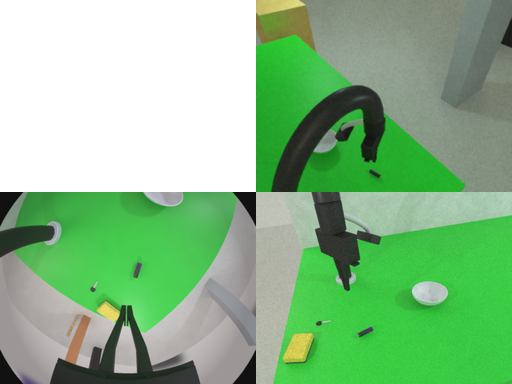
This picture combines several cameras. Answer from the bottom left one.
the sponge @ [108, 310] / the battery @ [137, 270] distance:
0.19 m
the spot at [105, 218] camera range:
0.20 m
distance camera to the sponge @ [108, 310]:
0.33 m
